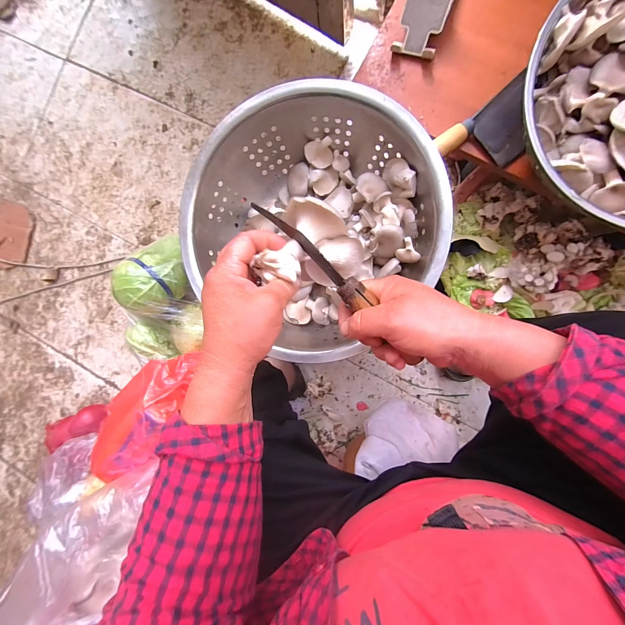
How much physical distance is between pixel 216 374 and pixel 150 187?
0.79m

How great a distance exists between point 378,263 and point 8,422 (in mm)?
1155

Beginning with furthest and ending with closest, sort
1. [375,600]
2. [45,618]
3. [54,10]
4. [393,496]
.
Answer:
[54,10]
[45,618]
[393,496]
[375,600]

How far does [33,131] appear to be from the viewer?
81.2 cm

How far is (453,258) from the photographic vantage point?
51.2cm

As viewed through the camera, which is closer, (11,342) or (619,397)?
(619,397)

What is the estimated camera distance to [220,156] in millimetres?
402

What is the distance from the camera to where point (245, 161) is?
16.95 inches

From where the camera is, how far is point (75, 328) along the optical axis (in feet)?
2.68

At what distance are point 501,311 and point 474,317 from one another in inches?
14.34

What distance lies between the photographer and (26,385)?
83.1cm

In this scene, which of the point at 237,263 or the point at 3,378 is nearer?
the point at 237,263

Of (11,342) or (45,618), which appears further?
(11,342)

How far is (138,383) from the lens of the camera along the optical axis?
1.877 ft

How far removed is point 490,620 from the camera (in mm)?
141

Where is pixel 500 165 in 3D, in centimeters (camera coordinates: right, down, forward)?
(28.1, -22.0, 41.5)

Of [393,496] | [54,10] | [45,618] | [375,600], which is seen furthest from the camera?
[54,10]

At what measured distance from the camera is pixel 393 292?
0.786 ft

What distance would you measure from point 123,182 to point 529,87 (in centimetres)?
92.6

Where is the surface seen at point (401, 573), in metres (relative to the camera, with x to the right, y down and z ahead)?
(0.057, 0.167, 0.178)

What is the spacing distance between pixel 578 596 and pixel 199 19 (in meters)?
1.19

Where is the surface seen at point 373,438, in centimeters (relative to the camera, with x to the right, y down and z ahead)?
(10.7, 21.9, 48.4)

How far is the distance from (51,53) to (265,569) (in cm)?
133.6
